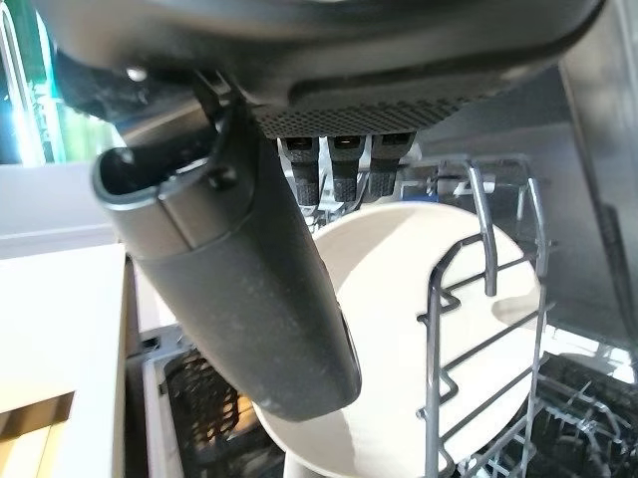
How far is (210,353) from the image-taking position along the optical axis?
0.072m

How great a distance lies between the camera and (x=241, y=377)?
0.247 feet

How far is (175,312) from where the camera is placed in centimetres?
6.5

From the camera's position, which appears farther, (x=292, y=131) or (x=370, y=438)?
(x=370, y=438)

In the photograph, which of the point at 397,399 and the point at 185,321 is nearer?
the point at 185,321

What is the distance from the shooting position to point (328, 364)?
7.8 centimetres

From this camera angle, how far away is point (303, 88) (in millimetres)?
52

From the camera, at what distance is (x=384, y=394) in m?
0.256

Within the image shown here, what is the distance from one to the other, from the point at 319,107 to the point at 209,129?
0.073 feet

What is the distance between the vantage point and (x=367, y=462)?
0.231m

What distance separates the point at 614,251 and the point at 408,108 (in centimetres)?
28.5

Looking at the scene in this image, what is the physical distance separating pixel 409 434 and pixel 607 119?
0.265 metres

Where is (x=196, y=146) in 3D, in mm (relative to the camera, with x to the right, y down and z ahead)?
(-21, -18, 53)

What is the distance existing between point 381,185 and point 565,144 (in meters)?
0.164

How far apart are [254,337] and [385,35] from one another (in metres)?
0.059

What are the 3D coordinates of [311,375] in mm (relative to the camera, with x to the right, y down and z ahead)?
(-2, 32, 77)

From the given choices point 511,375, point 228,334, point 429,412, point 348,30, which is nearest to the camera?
point 348,30

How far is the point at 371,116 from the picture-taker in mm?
67

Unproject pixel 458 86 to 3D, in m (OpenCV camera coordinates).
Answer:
(0.024, -0.029, 0.053)

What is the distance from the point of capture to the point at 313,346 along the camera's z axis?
0.072 meters

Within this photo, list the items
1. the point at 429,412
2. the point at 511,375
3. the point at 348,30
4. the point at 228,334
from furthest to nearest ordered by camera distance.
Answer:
the point at 511,375 → the point at 429,412 → the point at 228,334 → the point at 348,30

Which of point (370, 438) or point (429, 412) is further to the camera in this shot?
point (370, 438)
